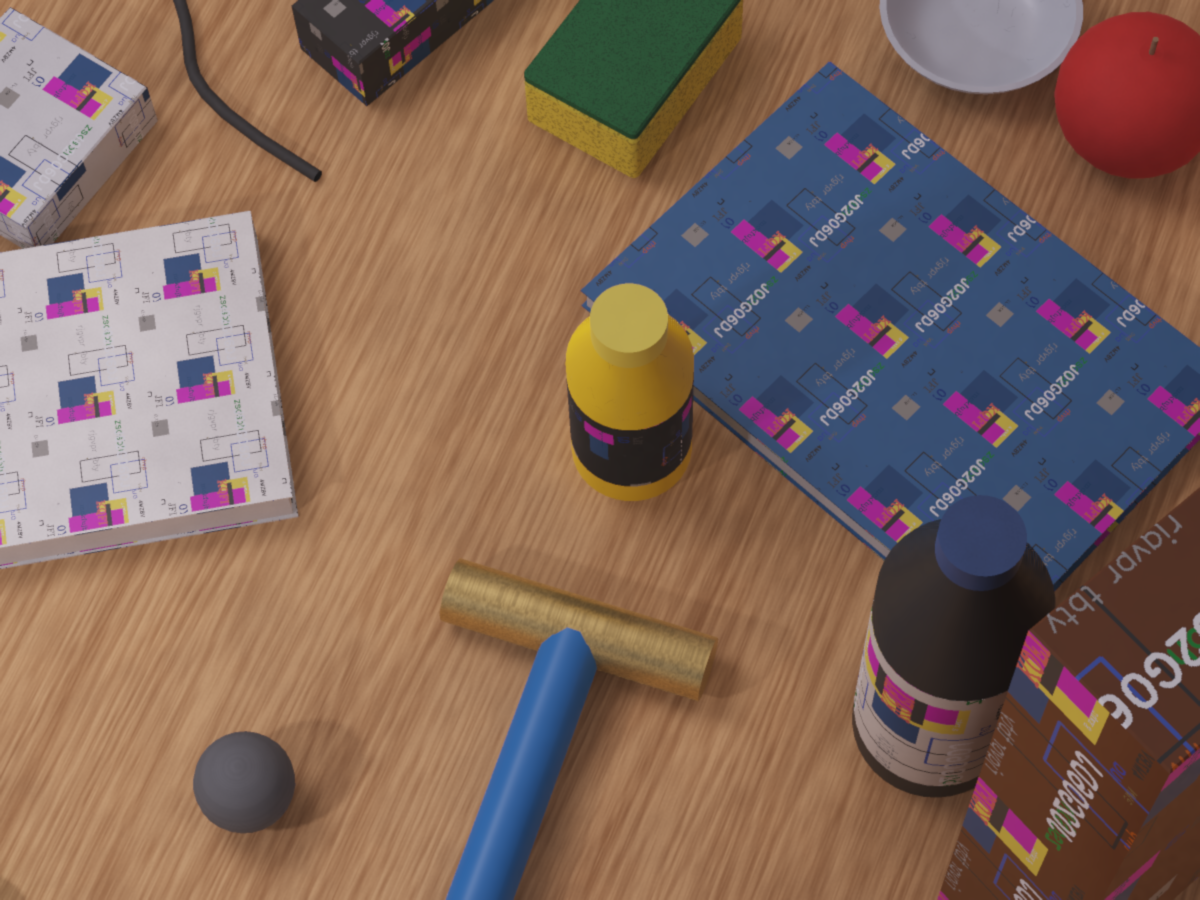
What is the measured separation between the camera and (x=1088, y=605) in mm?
778

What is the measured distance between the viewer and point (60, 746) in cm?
108.6

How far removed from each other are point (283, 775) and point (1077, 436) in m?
0.35

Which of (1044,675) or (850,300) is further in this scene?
(850,300)

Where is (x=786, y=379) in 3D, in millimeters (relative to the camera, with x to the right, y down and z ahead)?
(79, -30, 1133)

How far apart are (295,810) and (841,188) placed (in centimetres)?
35.7

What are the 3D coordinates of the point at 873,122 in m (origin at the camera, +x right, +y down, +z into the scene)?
(0.121, -0.144, 1.186)

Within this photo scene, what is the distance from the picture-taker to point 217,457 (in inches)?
43.93

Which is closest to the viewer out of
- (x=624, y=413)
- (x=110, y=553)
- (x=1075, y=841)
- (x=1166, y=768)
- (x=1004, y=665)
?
(x=1166, y=768)

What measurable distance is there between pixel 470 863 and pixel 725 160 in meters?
0.34

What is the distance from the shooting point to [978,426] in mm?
1122

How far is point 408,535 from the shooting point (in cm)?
112.2

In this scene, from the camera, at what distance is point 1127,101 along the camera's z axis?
3.722ft

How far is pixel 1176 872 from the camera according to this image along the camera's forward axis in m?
0.98

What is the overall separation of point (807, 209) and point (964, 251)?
0.07 m

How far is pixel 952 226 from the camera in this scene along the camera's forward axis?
116.3cm

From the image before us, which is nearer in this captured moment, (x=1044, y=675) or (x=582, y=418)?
(x=1044, y=675)
